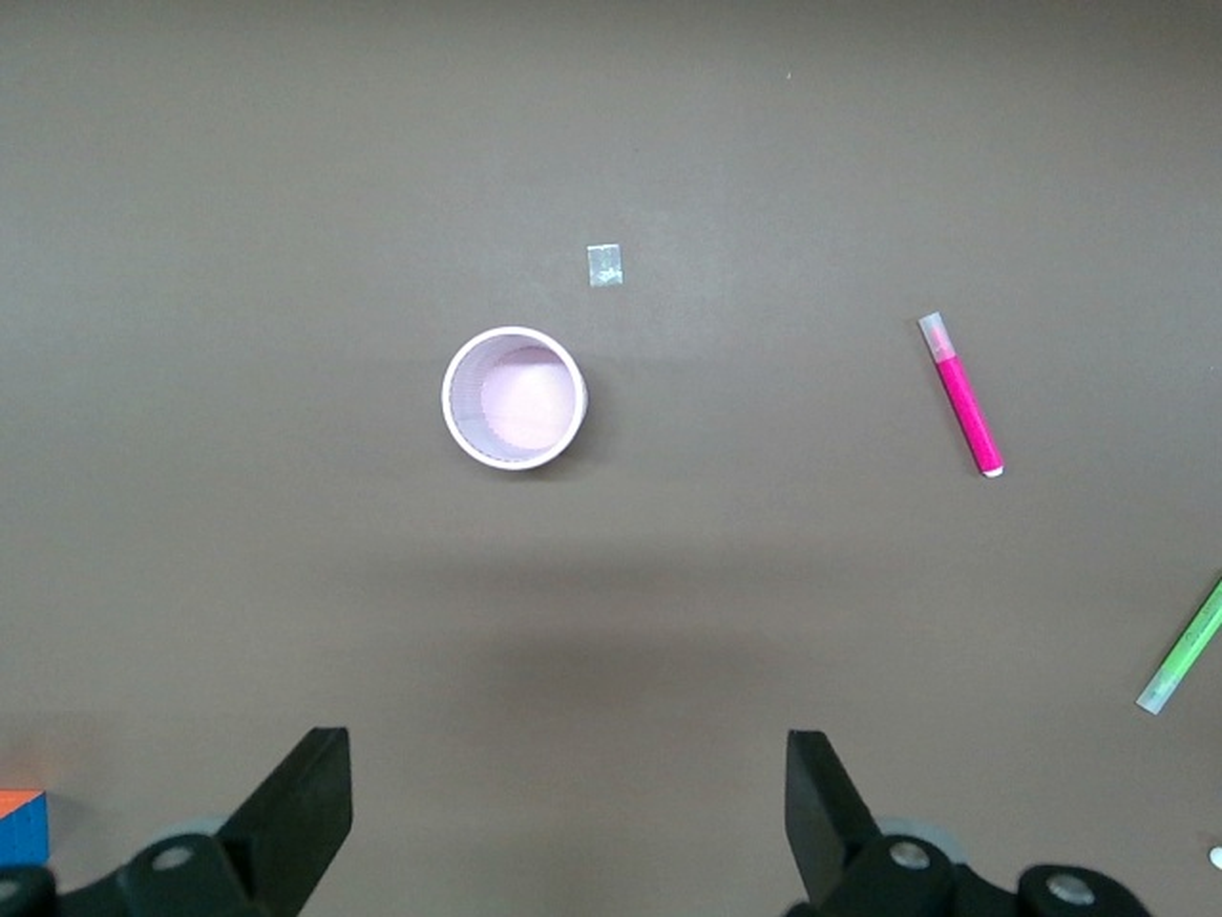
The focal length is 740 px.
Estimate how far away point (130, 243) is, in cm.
55.7
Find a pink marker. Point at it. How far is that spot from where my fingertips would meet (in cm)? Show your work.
Where the fingertips would meet: at (570, 746), depth ≈ 16.4 cm
Pink marker: at (986, 453), depth ≈ 55.0 cm
Ahead = object depth − fingertip depth = 55.0 − 16.4 = 38.6 cm
Right of the fingertips ≈ 28.6 cm
Down from the fingertips ≈ -7.2 cm
Total distance = √(ahead² + right² + down²) = √(38.6² + 28.6² + (-7.2)²) = 48.6 cm
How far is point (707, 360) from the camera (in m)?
0.556
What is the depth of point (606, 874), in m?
0.613
